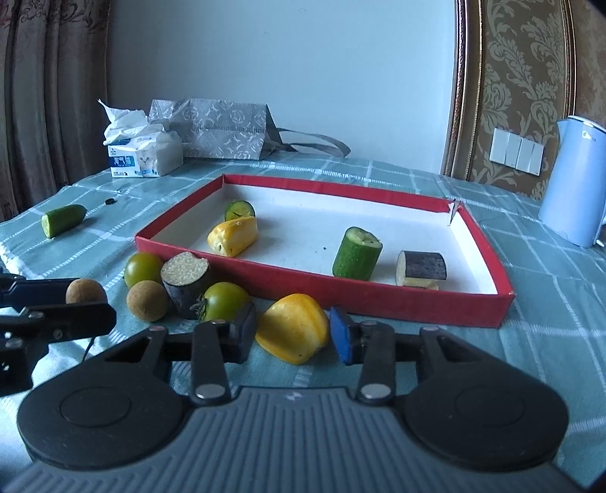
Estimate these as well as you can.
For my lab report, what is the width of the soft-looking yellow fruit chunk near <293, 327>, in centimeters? roughly 4.2 cm
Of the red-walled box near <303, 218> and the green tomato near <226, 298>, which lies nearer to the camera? the green tomato
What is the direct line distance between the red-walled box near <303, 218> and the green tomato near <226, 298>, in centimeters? roughly 18.4 cm
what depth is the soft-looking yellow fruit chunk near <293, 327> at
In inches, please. roughly 6.3 in
